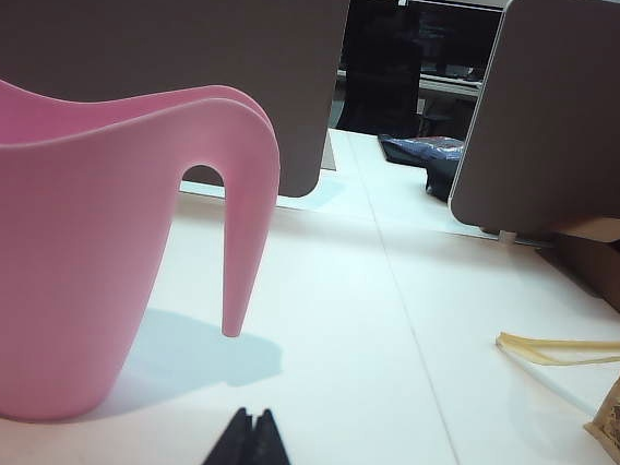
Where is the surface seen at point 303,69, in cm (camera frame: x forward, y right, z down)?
(66.3, -0.8, -21.7)

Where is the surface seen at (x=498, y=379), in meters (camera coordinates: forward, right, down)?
(0.439, 0.165, 0.129)

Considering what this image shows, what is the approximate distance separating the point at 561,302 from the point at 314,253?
0.305 m

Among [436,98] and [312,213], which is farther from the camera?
[436,98]

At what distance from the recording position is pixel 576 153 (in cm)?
69.8

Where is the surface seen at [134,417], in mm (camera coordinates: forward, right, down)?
(329, -117, 123)

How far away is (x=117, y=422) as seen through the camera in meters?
0.323

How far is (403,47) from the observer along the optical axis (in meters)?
2.821

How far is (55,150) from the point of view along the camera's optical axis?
0.748 ft

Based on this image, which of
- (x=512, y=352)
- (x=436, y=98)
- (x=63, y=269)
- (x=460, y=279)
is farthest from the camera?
(x=436, y=98)

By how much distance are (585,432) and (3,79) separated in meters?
0.775

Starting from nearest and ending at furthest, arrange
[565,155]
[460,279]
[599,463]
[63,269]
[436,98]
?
[63,269]
[599,463]
[460,279]
[565,155]
[436,98]

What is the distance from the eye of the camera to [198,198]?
0.735 m

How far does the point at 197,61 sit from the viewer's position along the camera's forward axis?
0.656 m

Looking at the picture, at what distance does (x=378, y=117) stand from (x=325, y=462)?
2.824m

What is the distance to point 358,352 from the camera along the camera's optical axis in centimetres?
44.1

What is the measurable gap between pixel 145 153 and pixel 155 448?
0.184m

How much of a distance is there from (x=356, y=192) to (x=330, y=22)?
0.328 meters

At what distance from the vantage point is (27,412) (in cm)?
30.8

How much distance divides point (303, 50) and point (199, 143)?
1.410ft

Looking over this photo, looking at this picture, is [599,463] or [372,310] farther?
[372,310]

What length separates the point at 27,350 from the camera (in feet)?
0.923

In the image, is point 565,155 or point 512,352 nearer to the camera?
point 512,352
